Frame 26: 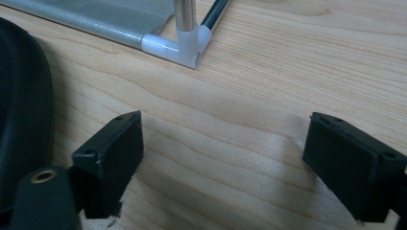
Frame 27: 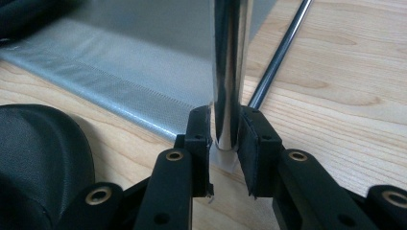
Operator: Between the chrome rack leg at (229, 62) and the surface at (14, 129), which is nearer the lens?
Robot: the chrome rack leg at (229, 62)
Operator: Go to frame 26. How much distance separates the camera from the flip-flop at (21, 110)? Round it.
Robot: 9 centimetres
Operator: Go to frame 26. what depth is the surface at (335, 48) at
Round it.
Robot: 14 centimetres
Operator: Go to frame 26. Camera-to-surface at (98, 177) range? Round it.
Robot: 6 centimetres
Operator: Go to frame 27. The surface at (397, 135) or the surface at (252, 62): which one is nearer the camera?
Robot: the surface at (397, 135)
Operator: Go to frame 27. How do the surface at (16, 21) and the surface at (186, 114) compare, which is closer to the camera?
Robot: the surface at (186, 114)
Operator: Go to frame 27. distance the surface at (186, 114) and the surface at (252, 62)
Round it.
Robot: 7 centimetres
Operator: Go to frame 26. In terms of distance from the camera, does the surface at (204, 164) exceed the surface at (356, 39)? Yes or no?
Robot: no
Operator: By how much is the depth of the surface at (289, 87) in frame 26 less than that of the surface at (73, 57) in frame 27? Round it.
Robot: 7 centimetres
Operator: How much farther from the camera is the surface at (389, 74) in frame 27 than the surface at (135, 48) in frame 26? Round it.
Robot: 2 centimetres
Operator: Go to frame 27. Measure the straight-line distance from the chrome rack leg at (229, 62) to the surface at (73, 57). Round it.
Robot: 19 centimetres
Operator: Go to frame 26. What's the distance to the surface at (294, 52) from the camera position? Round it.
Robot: 13 centimetres
